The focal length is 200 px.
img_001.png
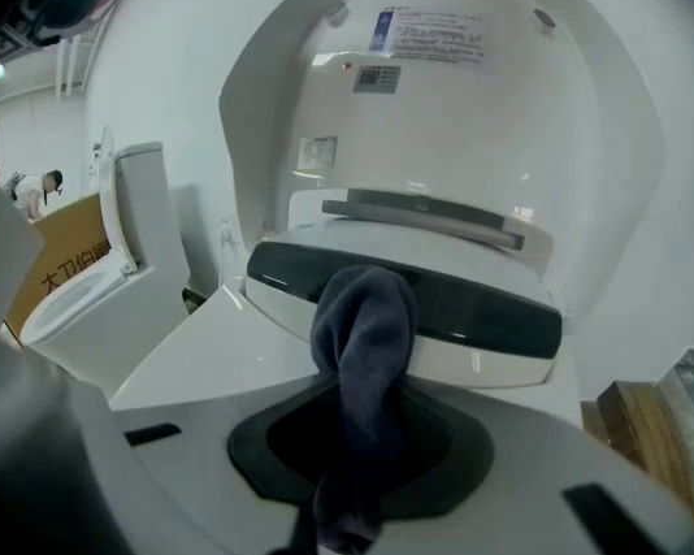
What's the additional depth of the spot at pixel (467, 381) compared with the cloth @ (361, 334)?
Approx. 2.1 centimeters.
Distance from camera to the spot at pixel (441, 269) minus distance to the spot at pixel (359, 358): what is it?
Approx. 5.5 centimeters.
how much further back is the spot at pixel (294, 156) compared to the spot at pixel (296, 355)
Approx. 6.6 centimeters.
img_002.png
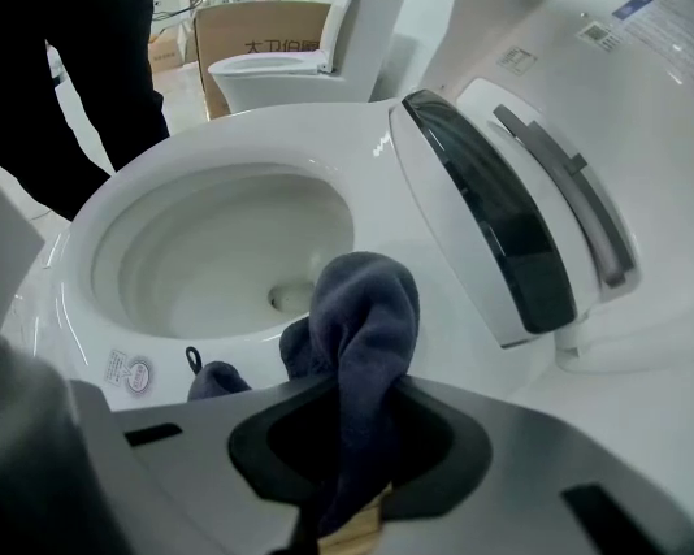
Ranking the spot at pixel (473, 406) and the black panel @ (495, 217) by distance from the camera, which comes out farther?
The black panel @ (495, 217).
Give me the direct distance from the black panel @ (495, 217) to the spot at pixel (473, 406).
Approx. 12.1 centimeters.
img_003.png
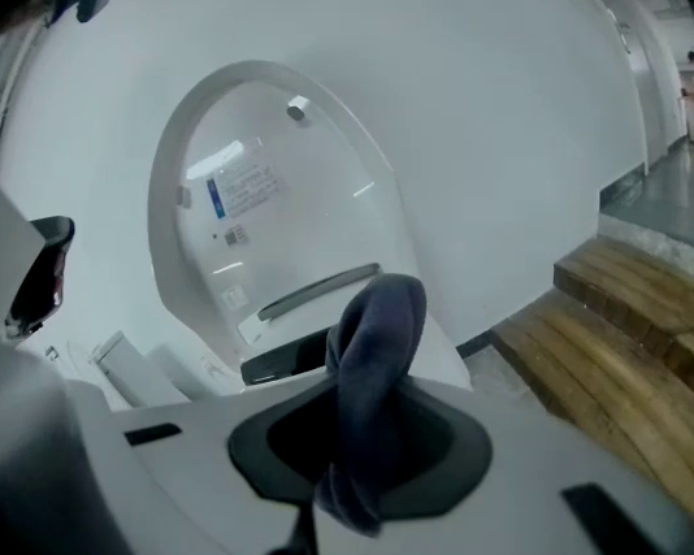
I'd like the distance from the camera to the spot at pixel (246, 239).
Approx. 32.6 centimeters.
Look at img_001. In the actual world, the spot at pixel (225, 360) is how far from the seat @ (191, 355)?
Approx. 3.6 centimeters.
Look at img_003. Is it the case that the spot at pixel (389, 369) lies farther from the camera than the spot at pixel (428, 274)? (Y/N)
N.
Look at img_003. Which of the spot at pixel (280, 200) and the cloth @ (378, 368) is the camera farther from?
The spot at pixel (280, 200).
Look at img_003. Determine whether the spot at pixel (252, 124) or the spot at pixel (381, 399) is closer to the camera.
The spot at pixel (381, 399).
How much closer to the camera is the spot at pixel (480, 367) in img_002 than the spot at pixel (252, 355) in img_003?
23.0 centimeters.
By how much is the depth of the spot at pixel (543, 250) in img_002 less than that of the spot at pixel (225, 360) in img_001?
6.0 centimeters.
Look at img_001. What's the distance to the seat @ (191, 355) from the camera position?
Approx. 14.9 centimeters.
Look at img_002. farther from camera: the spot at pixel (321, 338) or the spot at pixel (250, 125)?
The spot at pixel (250, 125).
